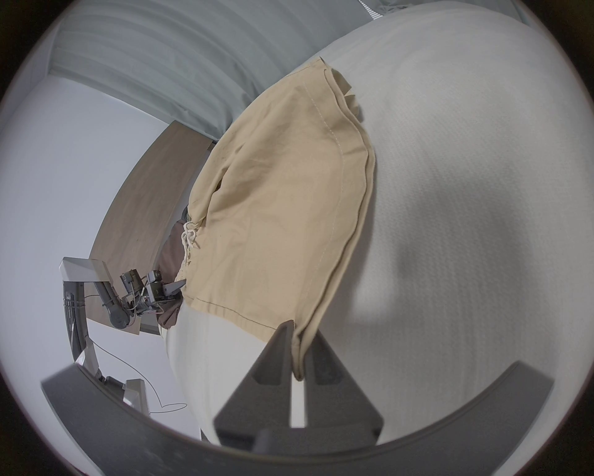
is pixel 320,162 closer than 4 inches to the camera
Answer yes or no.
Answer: No
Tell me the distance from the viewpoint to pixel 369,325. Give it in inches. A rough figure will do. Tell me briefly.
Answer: I'd estimate 3 inches.
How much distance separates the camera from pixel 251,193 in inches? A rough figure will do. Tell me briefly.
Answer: Roughly 8 inches from the viewpoint.
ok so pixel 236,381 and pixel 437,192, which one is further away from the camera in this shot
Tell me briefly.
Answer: My answer is pixel 236,381.
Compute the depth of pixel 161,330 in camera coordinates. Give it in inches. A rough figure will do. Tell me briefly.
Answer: Somewhere near 22 inches.
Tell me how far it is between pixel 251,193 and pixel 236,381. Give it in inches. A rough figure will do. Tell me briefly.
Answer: I get 8 inches.
